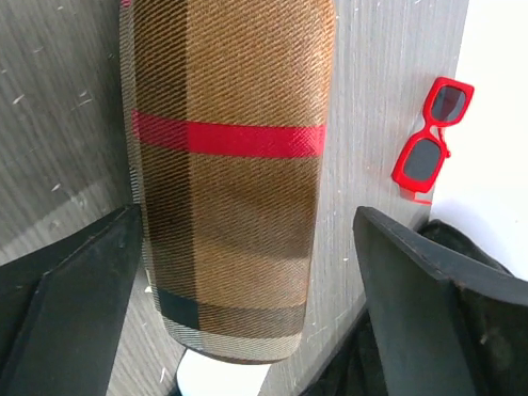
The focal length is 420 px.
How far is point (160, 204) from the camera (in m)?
0.145
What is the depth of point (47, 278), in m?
0.083
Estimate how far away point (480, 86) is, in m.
0.588
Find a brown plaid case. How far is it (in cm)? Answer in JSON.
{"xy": [227, 31], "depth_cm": 12.0}
